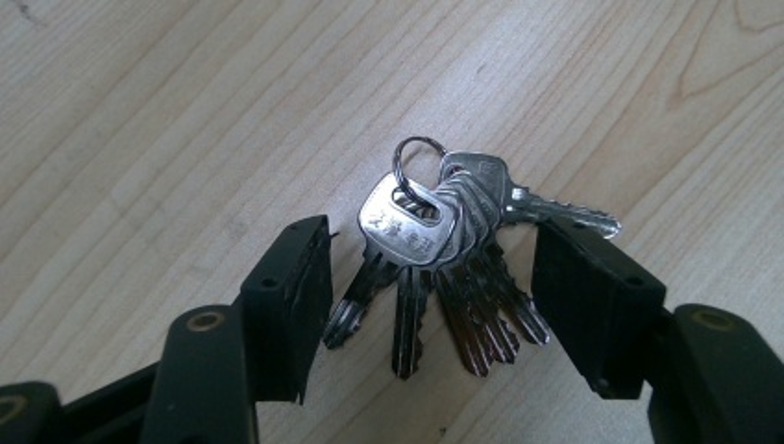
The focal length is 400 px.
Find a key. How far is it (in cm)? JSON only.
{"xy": [407, 239], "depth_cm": 11.2}
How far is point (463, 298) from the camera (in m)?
0.110
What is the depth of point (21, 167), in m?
0.121
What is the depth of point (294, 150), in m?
0.118
